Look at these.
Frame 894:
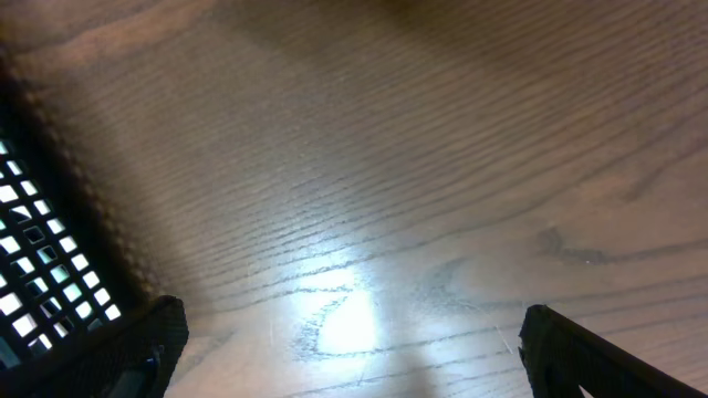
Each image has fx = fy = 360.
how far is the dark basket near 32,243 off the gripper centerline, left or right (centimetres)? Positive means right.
-16.7

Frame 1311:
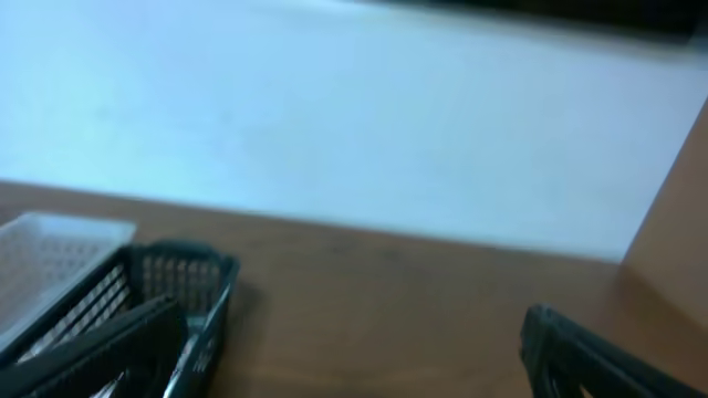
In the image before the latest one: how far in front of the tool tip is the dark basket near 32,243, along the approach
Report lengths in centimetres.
8.6

